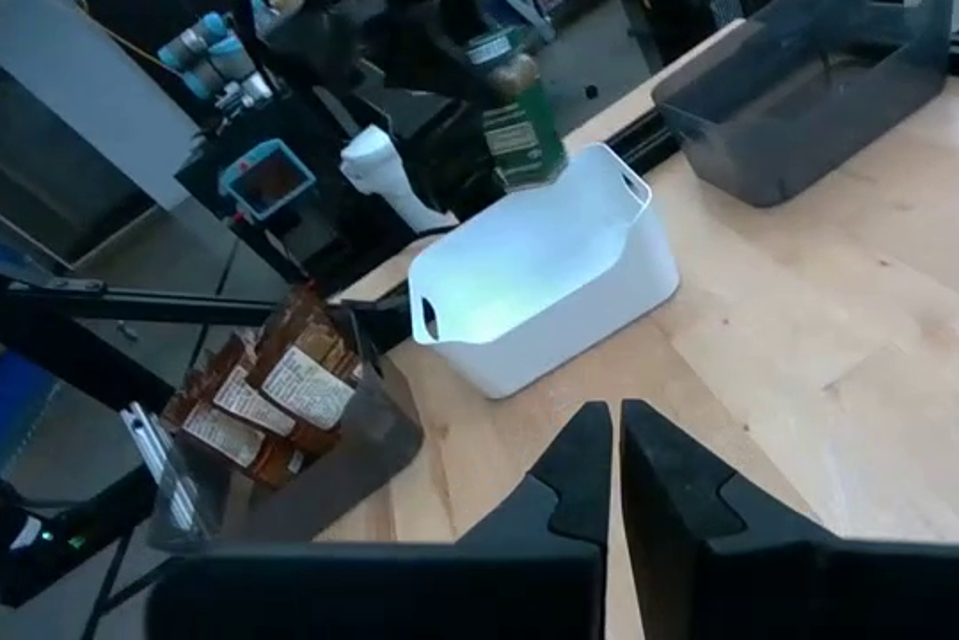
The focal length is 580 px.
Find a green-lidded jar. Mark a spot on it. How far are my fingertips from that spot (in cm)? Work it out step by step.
Where the fingertips would meet: at (610, 419), depth ≈ 10.9 cm
Green-lidded jar: at (524, 141), depth ≈ 40.9 cm
Ahead = object depth - fingertip depth = 40.9 - 10.9 = 30.0 cm
Right of the fingertips ≈ -3.2 cm
Down from the fingertips ≈ -14.7 cm
Total distance = √(ahead² + right² + down²) = √(30.0² + (-3.2)² + (-14.7)²) = 33.6 cm
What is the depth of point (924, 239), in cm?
35.1
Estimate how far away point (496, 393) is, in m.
0.436
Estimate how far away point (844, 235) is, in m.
0.386
